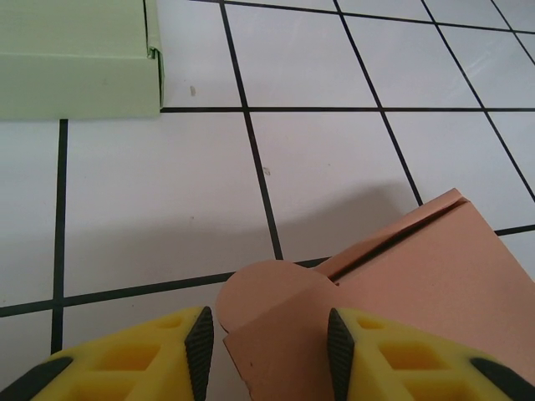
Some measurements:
Prompt: The pale-green cardboard box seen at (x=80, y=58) — how far ahead of the fingertips along the approach axis? Answer in a sentence.
Response: Ignoring sideways offset, the pale-green cardboard box is ahead of the fingertips along the tool axis by 8.6cm.

Prompt: Does the pale-green cardboard box appear on the left or right relative to the tool tip? Answer in a sentence.
Response: To line up with the pale-green cardboard box, the gripper must shift left.

Prompt: Is the pale-green cardboard box higher or lower than the gripper's aim point in the wrist camera, and by what distance? Answer in a sentence.
Response: In the gripper's frame, the pale-green cardboard box's up/down displacement from the approach line is 6.5cm up.

